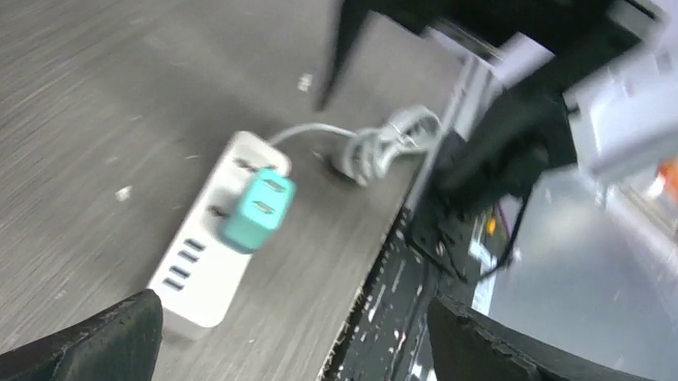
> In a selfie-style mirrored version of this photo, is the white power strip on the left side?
no
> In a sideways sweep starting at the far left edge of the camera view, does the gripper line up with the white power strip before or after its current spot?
before
